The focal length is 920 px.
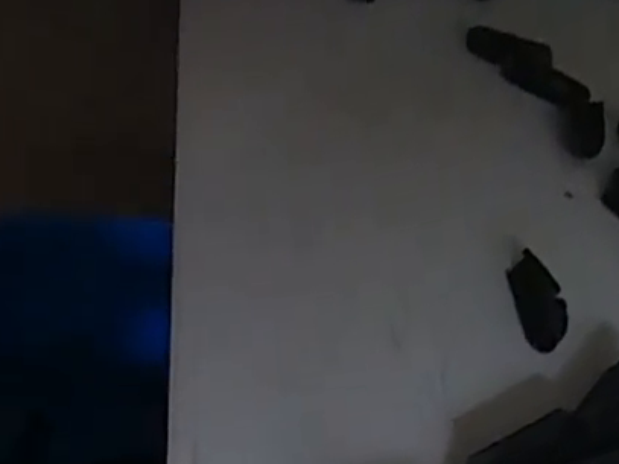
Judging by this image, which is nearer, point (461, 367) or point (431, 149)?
point (461, 367)

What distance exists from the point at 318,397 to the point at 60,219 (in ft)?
1.887

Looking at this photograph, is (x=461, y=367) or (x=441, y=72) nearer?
(x=461, y=367)

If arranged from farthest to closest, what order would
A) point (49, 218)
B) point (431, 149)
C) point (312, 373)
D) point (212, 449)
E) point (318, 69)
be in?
point (49, 218), point (318, 69), point (431, 149), point (312, 373), point (212, 449)

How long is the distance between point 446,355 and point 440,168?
25.3 cm

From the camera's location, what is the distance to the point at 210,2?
960 mm

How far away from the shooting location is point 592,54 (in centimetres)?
78.1

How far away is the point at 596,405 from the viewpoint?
46.2 centimetres

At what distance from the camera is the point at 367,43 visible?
0.792 metres

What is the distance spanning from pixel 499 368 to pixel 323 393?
10.3 centimetres

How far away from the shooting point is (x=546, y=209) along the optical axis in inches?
23.81

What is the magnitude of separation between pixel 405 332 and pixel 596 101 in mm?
277

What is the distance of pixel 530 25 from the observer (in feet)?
2.611

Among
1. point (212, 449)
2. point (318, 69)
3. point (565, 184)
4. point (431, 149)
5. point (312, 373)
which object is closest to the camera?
point (212, 449)

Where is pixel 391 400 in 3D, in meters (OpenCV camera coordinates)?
(0.043, 0.088, 0.478)

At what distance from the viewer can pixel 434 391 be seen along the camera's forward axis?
19.14 inches

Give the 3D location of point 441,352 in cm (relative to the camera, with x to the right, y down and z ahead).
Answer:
(7.4, 6.7, 51.2)

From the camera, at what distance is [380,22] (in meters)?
0.804

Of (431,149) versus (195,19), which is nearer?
(431,149)

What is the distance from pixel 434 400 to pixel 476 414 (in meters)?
0.023

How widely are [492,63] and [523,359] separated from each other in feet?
1.071

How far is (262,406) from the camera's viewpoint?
45.9cm

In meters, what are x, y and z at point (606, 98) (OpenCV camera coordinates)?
(0.222, -0.100, 0.688)
